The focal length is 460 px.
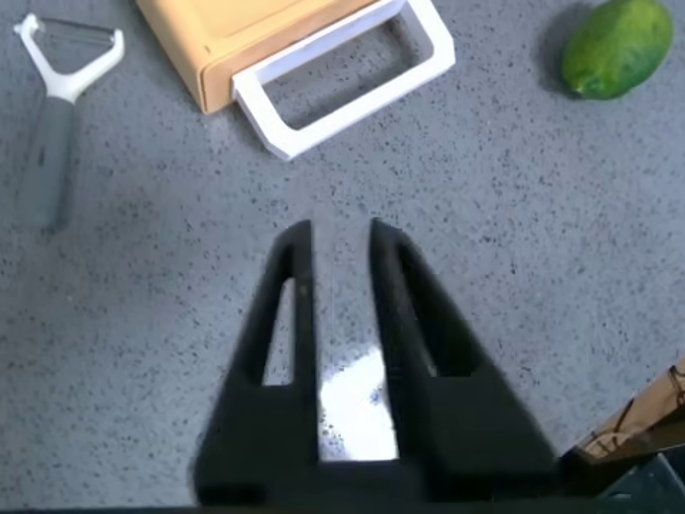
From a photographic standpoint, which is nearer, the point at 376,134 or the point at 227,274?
the point at 227,274

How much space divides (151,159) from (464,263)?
0.781ft

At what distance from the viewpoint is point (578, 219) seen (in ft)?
1.256

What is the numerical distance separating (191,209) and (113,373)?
12.0cm

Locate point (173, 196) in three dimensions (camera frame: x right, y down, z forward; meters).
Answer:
(-0.116, -0.042, 0.307)

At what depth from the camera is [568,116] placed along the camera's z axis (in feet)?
1.269

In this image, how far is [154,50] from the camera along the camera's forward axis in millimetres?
310

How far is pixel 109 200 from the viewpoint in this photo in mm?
296

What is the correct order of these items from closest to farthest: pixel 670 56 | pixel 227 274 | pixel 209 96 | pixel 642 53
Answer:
1. pixel 209 96
2. pixel 227 274
3. pixel 642 53
4. pixel 670 56

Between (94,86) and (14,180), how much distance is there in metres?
0.082

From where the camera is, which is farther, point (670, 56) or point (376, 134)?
point (670, 56)

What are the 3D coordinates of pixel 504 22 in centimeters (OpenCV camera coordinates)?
(12.9, -18.8, 37.8)

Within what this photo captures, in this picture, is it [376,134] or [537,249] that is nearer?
[376,134]

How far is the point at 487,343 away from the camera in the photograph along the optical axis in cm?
35.7

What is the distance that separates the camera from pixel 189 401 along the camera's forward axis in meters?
0.300

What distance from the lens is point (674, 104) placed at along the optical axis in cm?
41.3

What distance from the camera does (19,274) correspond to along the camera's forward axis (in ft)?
0.916

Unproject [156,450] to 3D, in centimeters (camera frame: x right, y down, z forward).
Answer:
(-12.3, 12.7, 29.3)

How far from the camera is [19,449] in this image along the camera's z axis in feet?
0.895

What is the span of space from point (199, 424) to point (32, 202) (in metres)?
0.178

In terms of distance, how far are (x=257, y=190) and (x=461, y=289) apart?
6.60 inches

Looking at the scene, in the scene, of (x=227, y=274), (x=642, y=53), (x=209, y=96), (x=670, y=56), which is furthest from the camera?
(x=670, y=56)

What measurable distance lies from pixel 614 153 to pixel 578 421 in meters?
0.217
